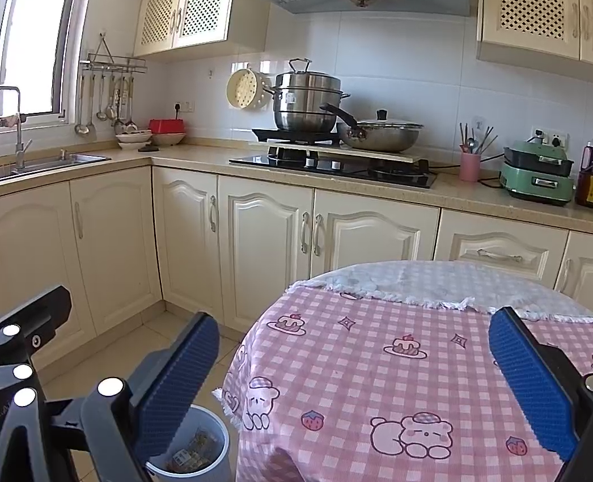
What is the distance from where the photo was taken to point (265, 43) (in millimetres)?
1667

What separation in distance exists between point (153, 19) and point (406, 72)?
1457 mm

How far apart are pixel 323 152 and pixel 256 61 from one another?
895 mm

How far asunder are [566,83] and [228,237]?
62.49 inches

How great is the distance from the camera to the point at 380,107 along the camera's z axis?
58.56 inches

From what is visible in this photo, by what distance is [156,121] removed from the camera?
1.90 metres

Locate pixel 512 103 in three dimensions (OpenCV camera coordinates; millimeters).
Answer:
(909, -587, 1207)

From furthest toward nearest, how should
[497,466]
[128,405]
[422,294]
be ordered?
[422,294]
[497,466]
[128,405]

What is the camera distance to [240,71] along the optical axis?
1.75m

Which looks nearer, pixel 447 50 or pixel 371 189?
pixel 371 189

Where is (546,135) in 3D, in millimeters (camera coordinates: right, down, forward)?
(1059, -444, 1169)

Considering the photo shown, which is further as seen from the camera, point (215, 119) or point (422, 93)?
point (215, 119)

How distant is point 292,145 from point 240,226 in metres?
0.36

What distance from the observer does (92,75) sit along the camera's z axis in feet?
5.06

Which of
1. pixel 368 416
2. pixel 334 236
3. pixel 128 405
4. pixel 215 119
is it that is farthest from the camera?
pixel 215 119

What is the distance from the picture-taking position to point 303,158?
1.34 meters

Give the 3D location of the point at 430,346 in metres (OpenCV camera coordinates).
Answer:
(0.171, 0.142, 0.423)

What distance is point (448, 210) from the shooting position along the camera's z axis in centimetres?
95.0

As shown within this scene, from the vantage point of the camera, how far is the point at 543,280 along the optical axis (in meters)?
0.86

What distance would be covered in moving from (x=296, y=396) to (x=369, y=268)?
0.36m

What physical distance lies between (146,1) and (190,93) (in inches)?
26.79

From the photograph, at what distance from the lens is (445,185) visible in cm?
111.5
